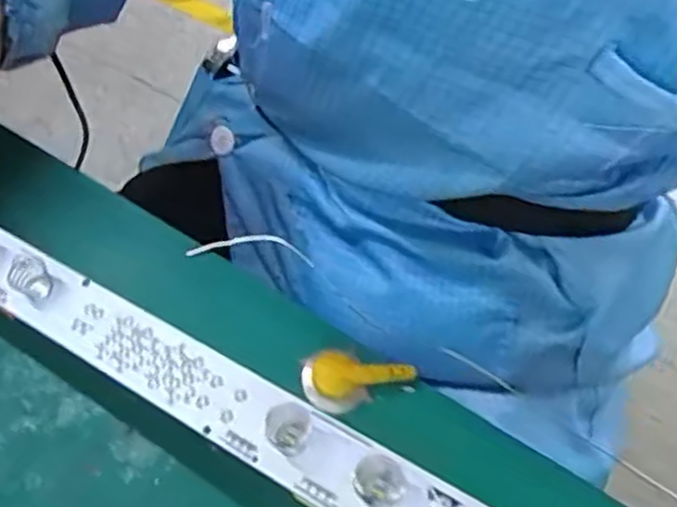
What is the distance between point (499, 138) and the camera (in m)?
0.307

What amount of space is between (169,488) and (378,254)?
214 mm

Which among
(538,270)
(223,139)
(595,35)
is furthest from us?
(223,139)

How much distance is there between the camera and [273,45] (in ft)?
1.084

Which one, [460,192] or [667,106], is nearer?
[667,106]

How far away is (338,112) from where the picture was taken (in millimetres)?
349

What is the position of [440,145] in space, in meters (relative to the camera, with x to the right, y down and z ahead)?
(0.043, -0.049, 0.330)

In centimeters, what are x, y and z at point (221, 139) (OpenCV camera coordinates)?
(-8.3, -8.0, 49.8)

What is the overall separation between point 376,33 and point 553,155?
0.086 meters

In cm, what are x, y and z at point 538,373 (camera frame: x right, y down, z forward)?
(11.4, 7.0, 44.3)

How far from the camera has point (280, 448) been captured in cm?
18.5

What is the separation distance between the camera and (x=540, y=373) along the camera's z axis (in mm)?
442

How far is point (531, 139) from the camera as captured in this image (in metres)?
0.302

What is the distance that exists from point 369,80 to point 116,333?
163mm

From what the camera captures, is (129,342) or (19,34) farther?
(19,34)

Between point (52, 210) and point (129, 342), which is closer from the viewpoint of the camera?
point (129, 342)

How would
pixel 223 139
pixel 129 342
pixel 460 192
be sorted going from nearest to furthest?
pixel 129 342
pixel 460 192
pixel 223 139

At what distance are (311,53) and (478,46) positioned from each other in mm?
75

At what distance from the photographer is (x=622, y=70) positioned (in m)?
0.265

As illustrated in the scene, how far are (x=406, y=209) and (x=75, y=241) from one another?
194 millimetres

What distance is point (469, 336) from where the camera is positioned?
0.432m

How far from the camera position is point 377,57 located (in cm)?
29.7

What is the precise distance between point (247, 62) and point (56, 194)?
0.398ft
